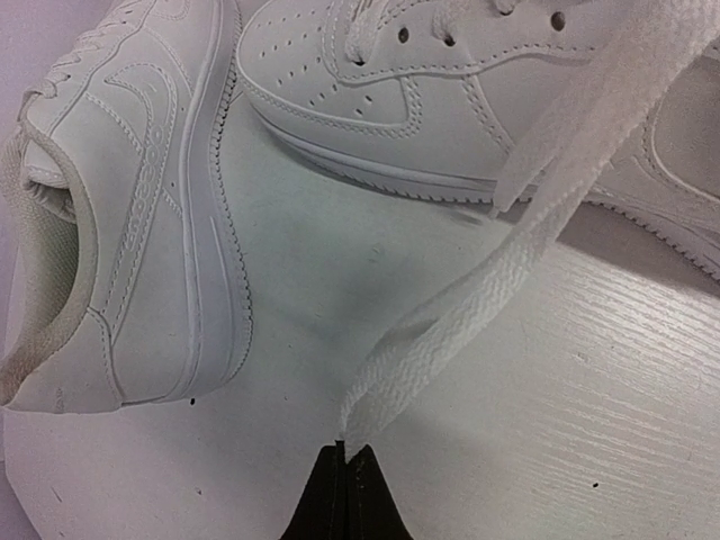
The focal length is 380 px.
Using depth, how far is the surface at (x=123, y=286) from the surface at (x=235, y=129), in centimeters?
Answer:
11.8 cm
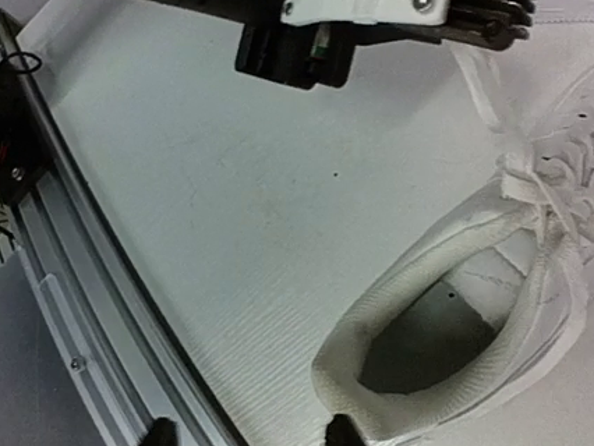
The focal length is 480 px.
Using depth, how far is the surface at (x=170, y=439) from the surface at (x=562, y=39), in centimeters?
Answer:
34.6 cm
